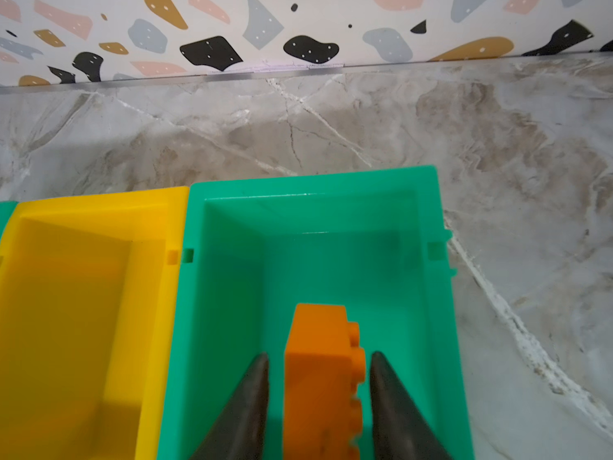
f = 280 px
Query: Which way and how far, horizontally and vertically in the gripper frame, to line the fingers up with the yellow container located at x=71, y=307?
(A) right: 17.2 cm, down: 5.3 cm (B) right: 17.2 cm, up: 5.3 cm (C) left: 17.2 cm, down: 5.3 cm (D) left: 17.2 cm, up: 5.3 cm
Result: (C) left: 17.2 cm, down: 5.3 cm
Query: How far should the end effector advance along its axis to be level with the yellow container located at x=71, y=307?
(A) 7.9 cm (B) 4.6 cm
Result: (A) 7.9 cm
